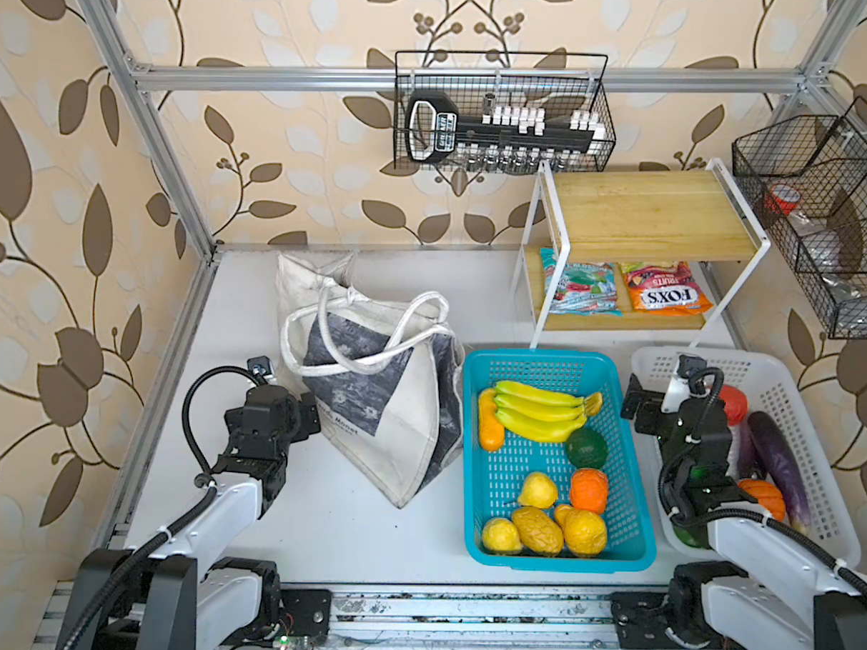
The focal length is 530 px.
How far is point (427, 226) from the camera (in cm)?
121.7
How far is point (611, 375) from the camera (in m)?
0.904
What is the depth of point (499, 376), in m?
0.959
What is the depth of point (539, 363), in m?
0.940
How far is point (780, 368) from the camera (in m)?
0.915
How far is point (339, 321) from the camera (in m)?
0.832
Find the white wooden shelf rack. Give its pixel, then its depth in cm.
(597, 215), 81.8 cm
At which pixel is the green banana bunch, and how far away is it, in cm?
(528, 411), 91.6 cm
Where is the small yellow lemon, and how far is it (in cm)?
(499, 535), 77.9 cm
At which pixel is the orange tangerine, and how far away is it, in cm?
(590, 488), 81.8 cm
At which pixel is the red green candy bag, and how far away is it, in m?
(585, 288), 0.905 m
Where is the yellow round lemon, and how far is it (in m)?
(585, 531), 0.775 m
